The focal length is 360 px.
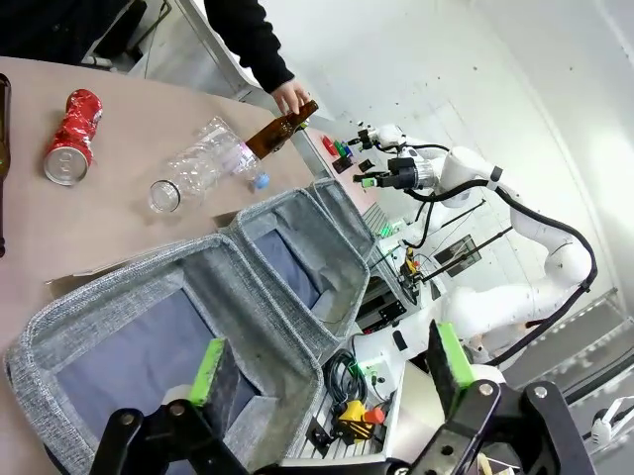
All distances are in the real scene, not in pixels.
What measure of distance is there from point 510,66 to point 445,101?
2.595 ft

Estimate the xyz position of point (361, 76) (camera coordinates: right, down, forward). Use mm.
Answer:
(426, -1654, 3291)

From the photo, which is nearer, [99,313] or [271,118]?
[99,313]

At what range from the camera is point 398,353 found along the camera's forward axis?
95.0 centimetres

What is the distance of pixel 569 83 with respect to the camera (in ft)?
8.31

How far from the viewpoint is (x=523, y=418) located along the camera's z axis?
0.08 m

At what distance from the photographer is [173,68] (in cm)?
187.5

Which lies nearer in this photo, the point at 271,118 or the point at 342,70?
the point at 271,118

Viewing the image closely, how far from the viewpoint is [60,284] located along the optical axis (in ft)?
0.89

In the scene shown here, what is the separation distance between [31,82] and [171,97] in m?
0.32

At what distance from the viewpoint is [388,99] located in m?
3.28

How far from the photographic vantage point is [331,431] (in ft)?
2.39

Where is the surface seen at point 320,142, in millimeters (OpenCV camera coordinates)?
(13, -585, 2042)

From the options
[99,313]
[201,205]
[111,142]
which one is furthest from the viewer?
[201,205]

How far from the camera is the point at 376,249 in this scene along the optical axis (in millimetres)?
2036

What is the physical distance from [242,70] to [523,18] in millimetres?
3080

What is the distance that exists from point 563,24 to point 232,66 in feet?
10.18

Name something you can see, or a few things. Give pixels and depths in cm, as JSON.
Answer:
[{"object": "red can", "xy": [72, 137], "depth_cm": 30.9}]
